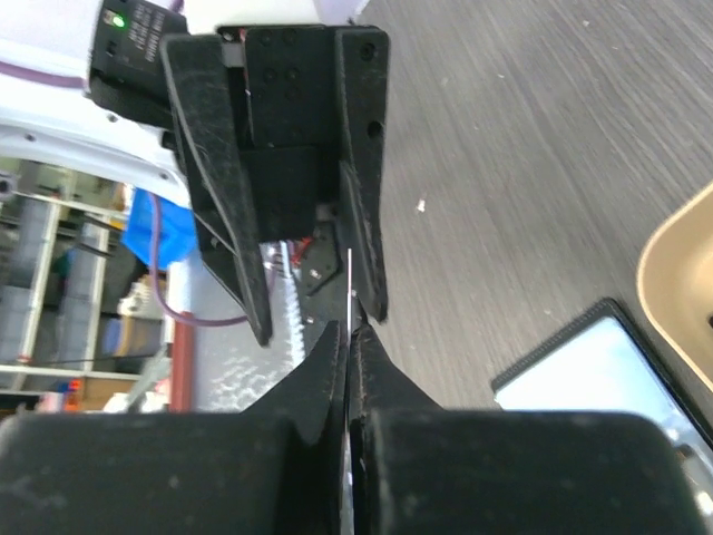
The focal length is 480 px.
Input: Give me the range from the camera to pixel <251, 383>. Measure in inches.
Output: 25.0 inches.
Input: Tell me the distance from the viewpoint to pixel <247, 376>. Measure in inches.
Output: Roughly 25.6 inches.
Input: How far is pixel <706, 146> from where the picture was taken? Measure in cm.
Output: Its depth is about 26.4 centimeters.
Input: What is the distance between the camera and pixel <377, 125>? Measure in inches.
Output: About 8.1 inches from the camera.
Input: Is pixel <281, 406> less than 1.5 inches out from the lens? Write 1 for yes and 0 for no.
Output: 0
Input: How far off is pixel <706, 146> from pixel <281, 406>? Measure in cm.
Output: My estimate is 29.0 centimeters.
